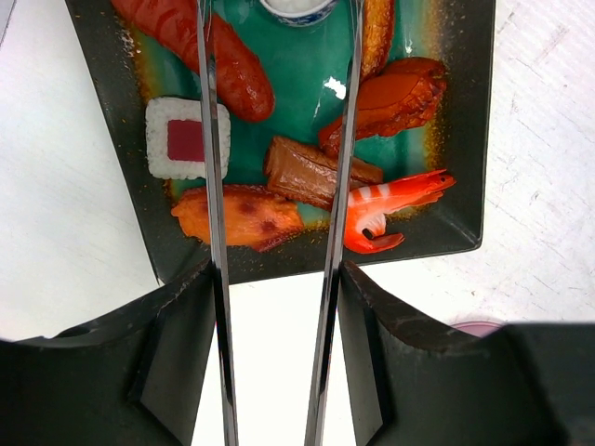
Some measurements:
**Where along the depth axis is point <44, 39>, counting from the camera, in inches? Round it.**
Somewhere near 8 in.

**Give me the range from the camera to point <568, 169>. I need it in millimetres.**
Its depth is about 238 mm.

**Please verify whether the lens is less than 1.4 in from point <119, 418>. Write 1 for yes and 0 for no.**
0

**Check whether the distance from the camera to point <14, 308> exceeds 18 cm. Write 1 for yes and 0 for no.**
1

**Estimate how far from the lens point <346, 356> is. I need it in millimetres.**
About 128 mm.

